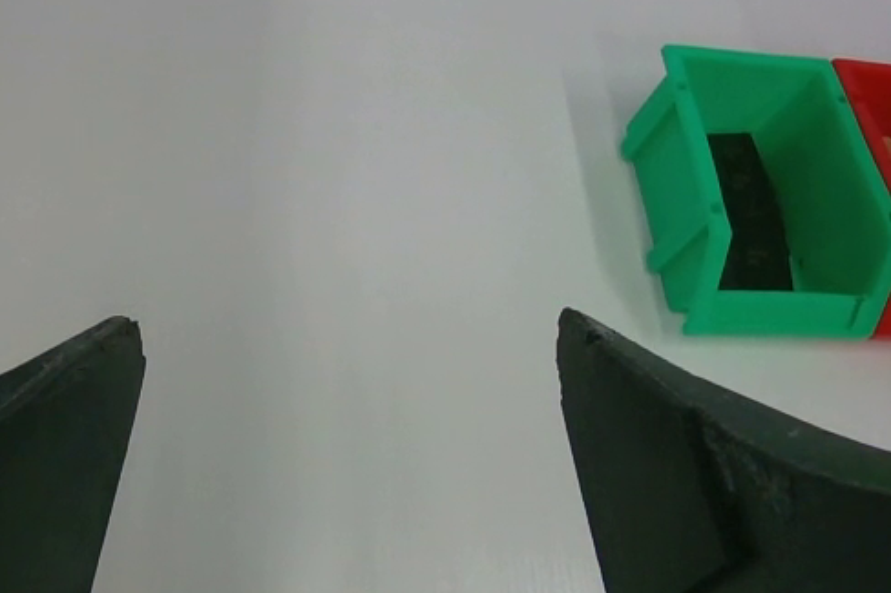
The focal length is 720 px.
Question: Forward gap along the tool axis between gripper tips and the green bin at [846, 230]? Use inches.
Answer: Ignoring sideways offset, the green bin at [846, 230] is ahead of the fingertips along the gripper's axis by 8 in.

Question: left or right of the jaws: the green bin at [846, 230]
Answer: Measured against the claw, the green bin at [846, 230] lies right.

